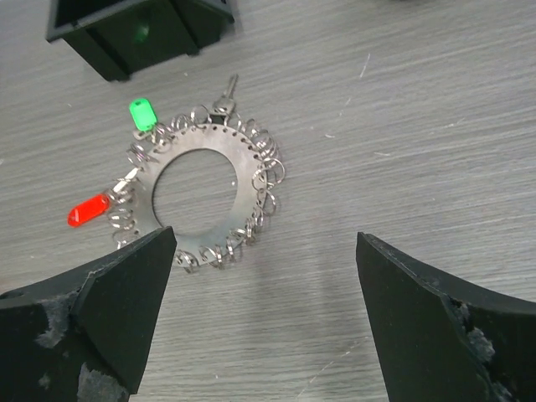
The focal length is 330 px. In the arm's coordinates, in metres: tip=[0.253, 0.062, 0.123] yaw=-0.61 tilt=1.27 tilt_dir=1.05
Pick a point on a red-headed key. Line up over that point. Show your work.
Red-headed key: at (88, 210)
Going straight down, the gripper lands at: (306, 278)
Gap right in the picture ≈ -0.213 m
Gap up in the picture ≈ 0.072 m
Picture right, in the arm's axes = (cos(yaw), sin(yaw)) = (cos(-0.61), sin(-0.61)) = (0.820, -0.573)
Picture up, in the arm's axes = (-sin(yaw), cos(yaw)) = (0.573, 0.820)
Move = gap right * picture right + gap up * picture up = -0.213 * (0.820, -0.573) + 0.072 * (0.573, 0.820) = (-0.133, 0.181) m
New position = tip + move = (0.253, 0.062) + (-0.133, 0.181) = (0.120, 0.243) m
Distance to move = sqrt((-0.133)^2 + 0.181^2) = 0.225 m
Lined up before the move (within 0.02 m)? 0.225 >= 0.02, so no
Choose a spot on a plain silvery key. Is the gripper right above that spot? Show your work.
Plain silvery key: at (224, 106)
Going straight down, the gripper lands at: (306, 278)
Gap right in the picture ≈ -0.075 m
Gap up in the picture ≈ 0.171 m
Picture right, in the arm's axes = (cos(yaw), sin(yaw)) = (cos(-0.61), sin(-0.61)) = (0.820, -0.573)
Picture up, in the arm's axes = (-sin(yaw), cos(yaw)) = (0.573, 0.820)
Move = gap right * picture right + gap up * picture up = -0.075 * (0.820, -0.573) + 0.171 * (0.573, 0.820) = (0.036, 0.183) m
New position = tip + move = (0.253, 0.062) + (0.036, 0.183) = (0.289, 0.245) m
Distance to move = sqrt(0.036^2 + 0.183^2) = 0.187 m
Lined up (within 0.02 m)? 0.187 >= 0.02, so no
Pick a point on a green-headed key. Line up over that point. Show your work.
Green-headed key: at (143, 113)
Going straight down, the gripper lands at: (306, 278)
Gap right in the picture ≈ -0.165 m
Gap up in the picture ≈ 0.177 m
Picture right, in the arm's axes = (cos(yaw), sin(yaw)) = (cos(-0.61), sin(-0.61)) = (0.820, -0.573)
Picture up, in the arm's axes = (-sin(yaw), cos(yaw)) = (0.573, 0.820)
Move = gap right * picture right + gap up * picture up = -0.165 * (0.820, -0.573) + 0.177 * (0.573, 0.820) = (-0.034, 0.240) m
New position = tip + move = (0.253, 0.062) + (-0.034, 0.240) = (0.219, 0.302) m
Distance to move = sqrt((-0.034)^2 + 0.240^2) = 0.242 m
Lined up before the move (within 0.02 m)? 0.242 >= 0.02, so no
